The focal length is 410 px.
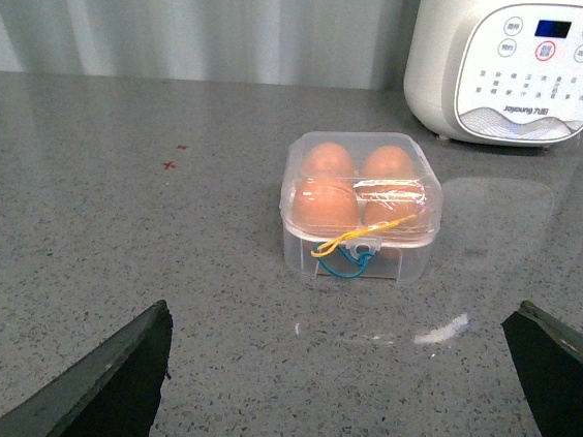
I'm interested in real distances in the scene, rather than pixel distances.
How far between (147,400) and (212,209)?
10.12 inches

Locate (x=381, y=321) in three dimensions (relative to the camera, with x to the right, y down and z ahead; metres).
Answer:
(0.052, 0.060, 0.236)

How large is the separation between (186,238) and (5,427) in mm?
242

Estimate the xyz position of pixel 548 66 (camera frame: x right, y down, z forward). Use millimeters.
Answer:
(253, -149, 400)

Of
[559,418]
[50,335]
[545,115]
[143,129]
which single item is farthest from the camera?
[143,129]

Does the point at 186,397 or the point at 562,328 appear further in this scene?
the point at 186,397

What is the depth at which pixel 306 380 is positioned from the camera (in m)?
0.20

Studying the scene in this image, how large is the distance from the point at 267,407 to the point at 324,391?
0.093 feet

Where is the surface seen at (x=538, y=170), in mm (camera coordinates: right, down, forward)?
(262, -51, 430)

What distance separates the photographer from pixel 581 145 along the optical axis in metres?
0.50

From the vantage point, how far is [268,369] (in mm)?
205

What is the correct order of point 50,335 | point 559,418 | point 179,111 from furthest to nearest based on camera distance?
point 179,111, point 50,335, point 559,418

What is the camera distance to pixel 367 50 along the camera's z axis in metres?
0.66

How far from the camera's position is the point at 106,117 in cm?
52.0

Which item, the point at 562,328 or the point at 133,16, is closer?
the point at 562,328

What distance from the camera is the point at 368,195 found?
249 millimetres

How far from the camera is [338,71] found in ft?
2.24

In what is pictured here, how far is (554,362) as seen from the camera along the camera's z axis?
82 millimetres

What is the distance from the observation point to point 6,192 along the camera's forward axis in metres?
0.35

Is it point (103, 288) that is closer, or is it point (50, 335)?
point (50, 335)

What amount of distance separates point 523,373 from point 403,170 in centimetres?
20.0

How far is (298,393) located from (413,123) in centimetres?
43.9

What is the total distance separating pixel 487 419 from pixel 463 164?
12.09 inches
